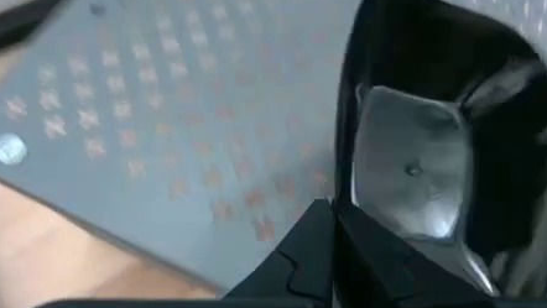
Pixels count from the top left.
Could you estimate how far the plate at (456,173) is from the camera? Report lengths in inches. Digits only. 5.6
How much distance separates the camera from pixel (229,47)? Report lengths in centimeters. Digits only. 16.2
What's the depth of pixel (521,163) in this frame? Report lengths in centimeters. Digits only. 13.8
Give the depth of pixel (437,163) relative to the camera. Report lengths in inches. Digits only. 5.7
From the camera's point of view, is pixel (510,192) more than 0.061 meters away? yes
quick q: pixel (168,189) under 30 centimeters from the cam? yes
